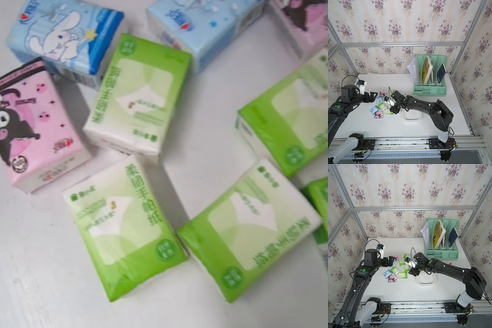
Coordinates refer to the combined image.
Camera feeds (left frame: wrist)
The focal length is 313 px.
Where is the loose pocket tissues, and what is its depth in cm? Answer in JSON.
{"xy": [247, 229], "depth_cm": 19.2}
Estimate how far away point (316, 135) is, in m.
0.200
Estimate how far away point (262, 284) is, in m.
0.210
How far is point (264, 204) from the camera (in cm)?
19.3
